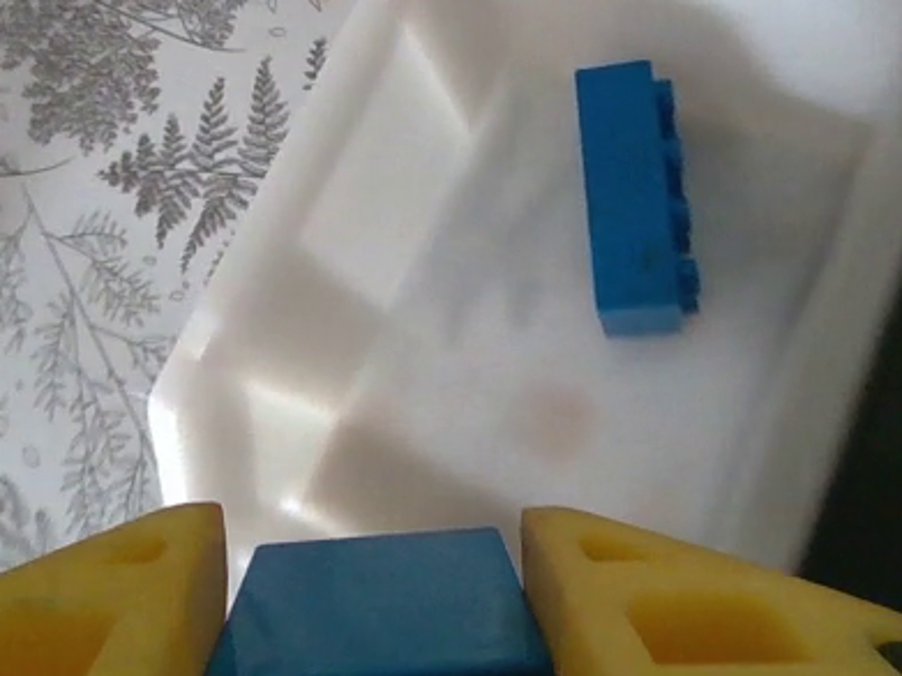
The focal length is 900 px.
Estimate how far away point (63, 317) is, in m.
0.298
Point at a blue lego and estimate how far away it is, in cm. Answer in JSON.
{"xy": [377, 642], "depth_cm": 7.6}
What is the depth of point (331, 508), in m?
0.245
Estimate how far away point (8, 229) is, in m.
0.318
